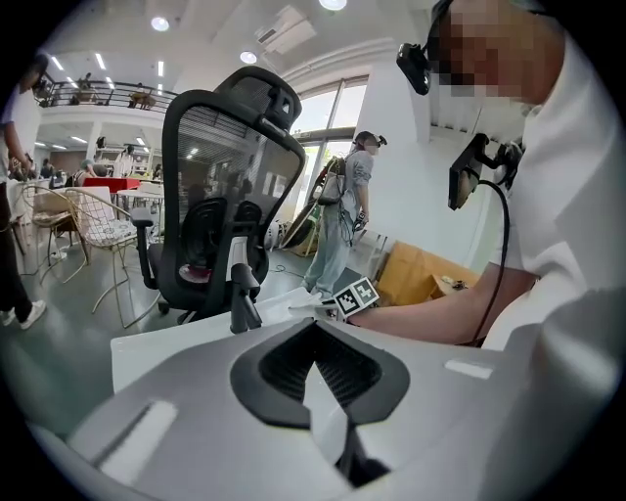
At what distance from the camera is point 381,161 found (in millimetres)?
2137

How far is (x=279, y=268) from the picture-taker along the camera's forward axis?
184.9 centimetres

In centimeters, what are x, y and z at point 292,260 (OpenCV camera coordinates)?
(-28.2, 18.0, 218.3)

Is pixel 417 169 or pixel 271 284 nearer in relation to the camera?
pixel 271 284

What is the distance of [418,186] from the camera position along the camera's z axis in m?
1.851

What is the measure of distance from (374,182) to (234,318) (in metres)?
2.639

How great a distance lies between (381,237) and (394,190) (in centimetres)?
82.8

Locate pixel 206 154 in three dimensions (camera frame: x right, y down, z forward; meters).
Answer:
(-0.271, -0.245, 0.294)

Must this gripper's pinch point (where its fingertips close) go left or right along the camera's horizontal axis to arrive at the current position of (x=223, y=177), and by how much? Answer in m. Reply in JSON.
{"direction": "left", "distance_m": 0.270}

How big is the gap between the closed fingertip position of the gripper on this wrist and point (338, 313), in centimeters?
29.3

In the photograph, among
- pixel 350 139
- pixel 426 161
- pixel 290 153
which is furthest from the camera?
pixel 350 139

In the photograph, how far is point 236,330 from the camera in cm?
31.1

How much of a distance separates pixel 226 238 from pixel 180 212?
0.157 meters

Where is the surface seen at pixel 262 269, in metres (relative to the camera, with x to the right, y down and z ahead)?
(-0.236, 0.100, 0.683)

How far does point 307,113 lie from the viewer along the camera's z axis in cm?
331.8

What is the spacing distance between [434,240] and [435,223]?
24.3 cm

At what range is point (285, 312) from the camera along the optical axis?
17.43 inches

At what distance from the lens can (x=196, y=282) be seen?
435 millimetres

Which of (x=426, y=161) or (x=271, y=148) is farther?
(x=426, y=161)

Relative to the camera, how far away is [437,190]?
168.9cm

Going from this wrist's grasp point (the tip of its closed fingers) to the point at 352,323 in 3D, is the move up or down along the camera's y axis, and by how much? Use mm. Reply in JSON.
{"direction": "down", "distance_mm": 136}

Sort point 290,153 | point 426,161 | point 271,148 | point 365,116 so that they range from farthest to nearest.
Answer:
point 365,116
point 426,161
point 290,153
point 271,148

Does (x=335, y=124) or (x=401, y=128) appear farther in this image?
(x=335, y=124)

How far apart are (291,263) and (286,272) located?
0.946 feet

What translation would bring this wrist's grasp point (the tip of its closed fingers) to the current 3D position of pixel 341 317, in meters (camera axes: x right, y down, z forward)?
(0.069, 0.123, 0.244)

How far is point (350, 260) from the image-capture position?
2419mm

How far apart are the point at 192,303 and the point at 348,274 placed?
204.7 centimetres
